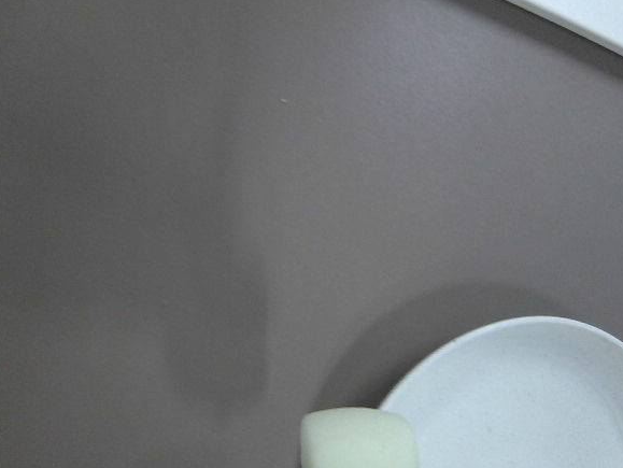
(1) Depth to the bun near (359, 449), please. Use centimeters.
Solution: ~13.4 cm
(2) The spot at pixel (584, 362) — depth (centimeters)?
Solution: ~25.1 cm
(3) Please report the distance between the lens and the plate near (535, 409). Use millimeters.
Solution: ~252 mm
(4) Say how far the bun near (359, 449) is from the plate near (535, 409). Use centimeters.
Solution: ~15.8 cm
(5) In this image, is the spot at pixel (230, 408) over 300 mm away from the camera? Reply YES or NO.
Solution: NO
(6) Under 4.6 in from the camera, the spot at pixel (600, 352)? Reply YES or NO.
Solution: NO
